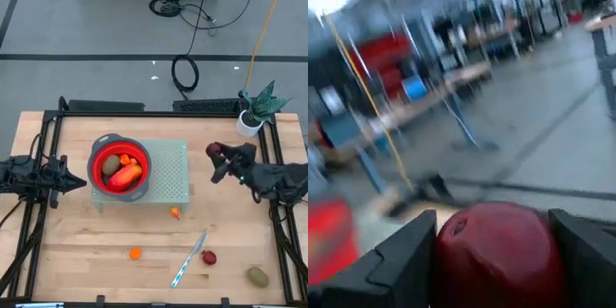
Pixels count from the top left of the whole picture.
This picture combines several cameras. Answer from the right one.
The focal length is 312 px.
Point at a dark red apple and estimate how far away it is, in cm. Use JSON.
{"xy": [498, 259], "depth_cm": 8.2}
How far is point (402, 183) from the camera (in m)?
3.361
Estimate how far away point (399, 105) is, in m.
2.881
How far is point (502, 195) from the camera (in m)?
2.412
